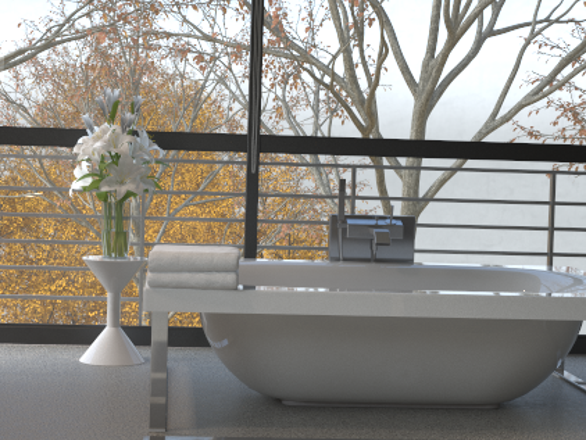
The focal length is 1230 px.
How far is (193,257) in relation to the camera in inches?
167

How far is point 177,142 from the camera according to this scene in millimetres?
6144

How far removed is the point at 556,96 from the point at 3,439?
5067mm

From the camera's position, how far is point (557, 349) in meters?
4.76

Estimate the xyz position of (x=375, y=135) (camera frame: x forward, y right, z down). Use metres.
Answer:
(19.18, 1.28, -1.32)

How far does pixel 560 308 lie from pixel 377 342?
68 centimetres

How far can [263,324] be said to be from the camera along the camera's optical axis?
4.56 m

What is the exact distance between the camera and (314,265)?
5495mm

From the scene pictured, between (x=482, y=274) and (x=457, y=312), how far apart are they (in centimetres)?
120

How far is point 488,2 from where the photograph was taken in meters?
19.0

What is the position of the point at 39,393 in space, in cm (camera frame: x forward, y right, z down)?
(490, -101, 69)

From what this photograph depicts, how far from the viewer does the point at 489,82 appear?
8.00 metres

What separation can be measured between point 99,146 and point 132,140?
154 mm

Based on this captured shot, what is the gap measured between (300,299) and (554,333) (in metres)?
1.05

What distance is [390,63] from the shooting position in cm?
791

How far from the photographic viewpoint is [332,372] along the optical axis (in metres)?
4.66

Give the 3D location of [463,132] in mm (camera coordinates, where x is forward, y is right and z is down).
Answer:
(7960, 1096, -565)

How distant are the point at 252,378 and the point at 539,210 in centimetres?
378
